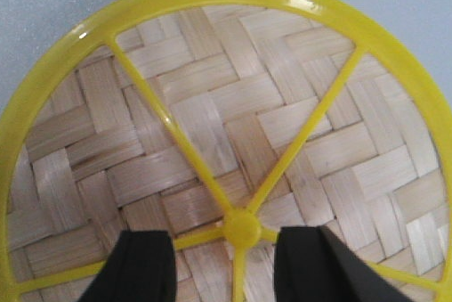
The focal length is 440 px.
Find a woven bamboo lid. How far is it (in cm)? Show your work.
Location: (163, 130)
Endpoints: (10, 171), (451, 171)
Size in the image = 451 - 10 = 441 px
Physical size ≈ 19.6 cm
Distance from the camera = focal length * physical size / size in the image = 440 * 19.6 / 441 = 19.6 cm
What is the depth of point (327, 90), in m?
0.19
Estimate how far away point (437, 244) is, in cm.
19.7
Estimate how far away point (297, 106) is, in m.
0.19
